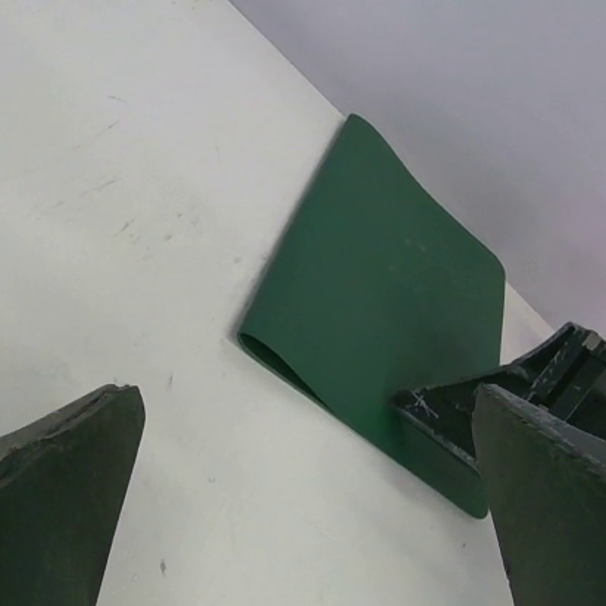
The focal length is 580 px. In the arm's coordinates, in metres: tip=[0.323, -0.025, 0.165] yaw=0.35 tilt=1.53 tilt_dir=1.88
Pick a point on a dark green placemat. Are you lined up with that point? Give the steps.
Dark green placemat: at (378, 302)
Going straight down, the gripper lands at: (94, 532)
Gap right in the image ≈ 0.168 m
Gap up in the image ≈ 0.201 m
Image right, in the arm's axes = (cos(yaw), sin(yaw)) = (cos(0.35), sin(0.35)) = (0.939, 0.343)
Image up, in the arm's axes = (-sin(yaw), cos(yaw)) = (-0.343, 0.939)
Move = gap right · image right + gap up · image up = 0.168 · (0.939, 0.343) + 0.201 · (-0.343, 0.939) = (0.089, 0.246) m
Goal = tip + move = (0.323, -0.025) + (0.089, 0.246) = (0.412, 0.221) m
Length of the move = √(0.089² + 0.246²) = 0.262 m
Lined up (within 0.02 m)? 0.262 ≥ 0.02, so no
